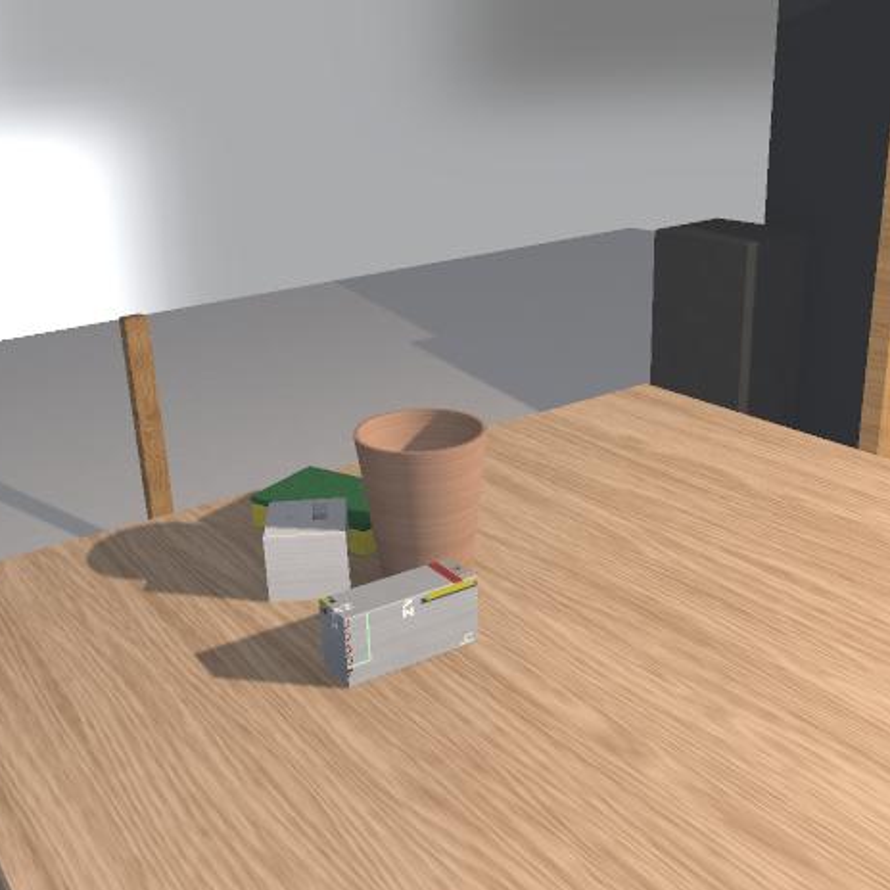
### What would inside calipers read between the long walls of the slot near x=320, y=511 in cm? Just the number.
1.0

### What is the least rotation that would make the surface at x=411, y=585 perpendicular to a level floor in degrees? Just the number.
89

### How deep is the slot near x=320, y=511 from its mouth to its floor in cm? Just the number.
0.9

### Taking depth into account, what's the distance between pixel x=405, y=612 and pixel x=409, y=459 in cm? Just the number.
10.4

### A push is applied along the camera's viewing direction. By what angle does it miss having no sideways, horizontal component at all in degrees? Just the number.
70

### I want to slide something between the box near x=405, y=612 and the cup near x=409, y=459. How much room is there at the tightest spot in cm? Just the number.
3.2

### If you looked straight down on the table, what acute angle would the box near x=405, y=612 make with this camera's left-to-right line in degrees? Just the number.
33

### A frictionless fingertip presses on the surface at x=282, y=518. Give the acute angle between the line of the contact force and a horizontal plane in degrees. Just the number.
90

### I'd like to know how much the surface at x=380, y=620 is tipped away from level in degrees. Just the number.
89

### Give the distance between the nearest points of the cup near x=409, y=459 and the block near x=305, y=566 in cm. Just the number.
1.7

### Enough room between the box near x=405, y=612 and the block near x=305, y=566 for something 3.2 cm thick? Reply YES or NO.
YES

